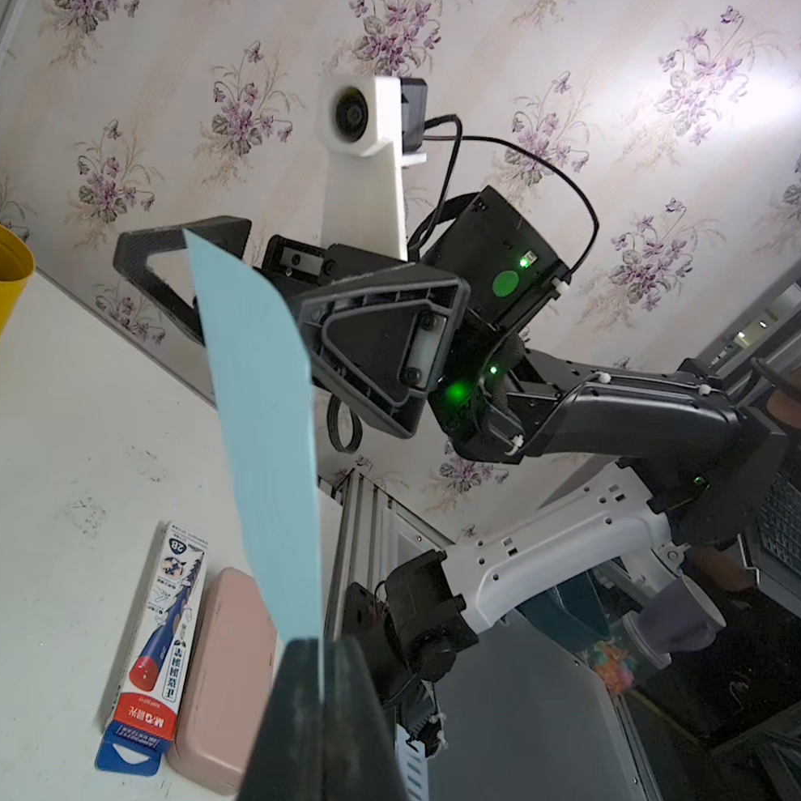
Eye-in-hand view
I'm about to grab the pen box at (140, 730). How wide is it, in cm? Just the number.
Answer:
4.8
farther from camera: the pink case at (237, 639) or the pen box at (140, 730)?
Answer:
pink case
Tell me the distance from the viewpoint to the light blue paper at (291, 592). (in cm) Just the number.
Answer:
9.4
